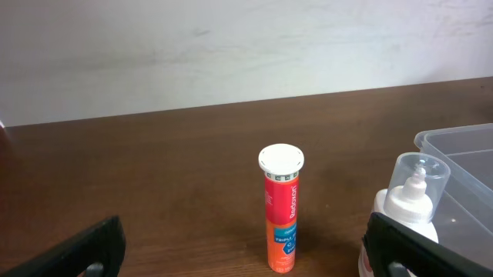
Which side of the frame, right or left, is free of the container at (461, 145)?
left

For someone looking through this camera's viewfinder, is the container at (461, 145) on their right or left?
right

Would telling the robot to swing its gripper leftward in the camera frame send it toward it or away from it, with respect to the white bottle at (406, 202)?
away from it

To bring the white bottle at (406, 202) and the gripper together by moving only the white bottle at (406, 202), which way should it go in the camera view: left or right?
left

